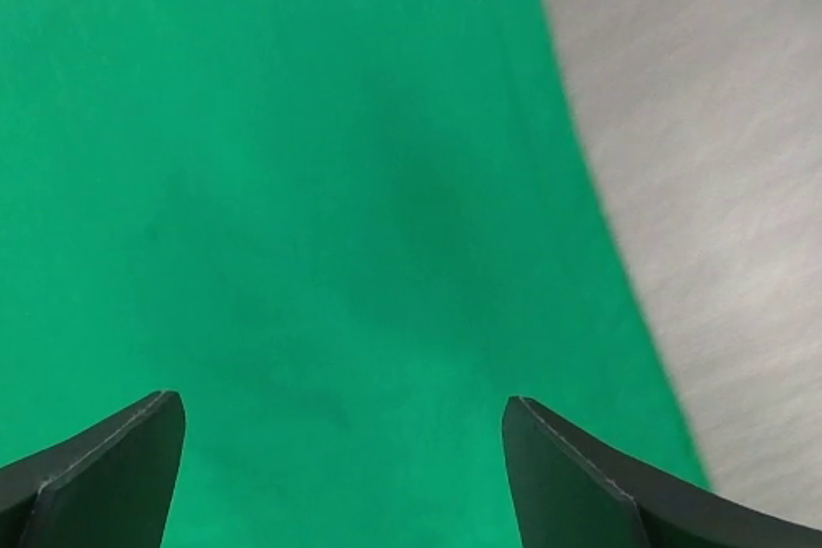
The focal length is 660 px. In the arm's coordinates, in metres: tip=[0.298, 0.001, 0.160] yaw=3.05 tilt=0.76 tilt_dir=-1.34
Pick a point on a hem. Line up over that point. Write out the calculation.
Hem: at (599, 348)
Going straight down, the gripper lands at: (439, 318)
Offset right in the picture ≈ 0.067 m
Offset up in the picture ≈ -0.010 m
Picture right, in the arm's axes = (cos(yaw), sin(yaw)) = (cos(3.05), sin(3.05)) = (-0.996, 0.091)
Picture up, in the arm's axes = (-sin(yaw), cos(yaw)) = (-0.091, -0.996)
Move = offset right · picture right + offset up · picture up = 0.067 · (-0.996, 0.091) + (-0.010) · (-0.091, -0.996) = (-0.066, 0.016) m
New position = tip + move = (0.298, 0.001) + (-0.066, 0.016) = (0.232, 0.017) m
Length of the move = √((-0.066)² + 0.016²) = 0.068 m
Already lined up (within 0.02 m)? 0.068 ≥ 0.02, so no
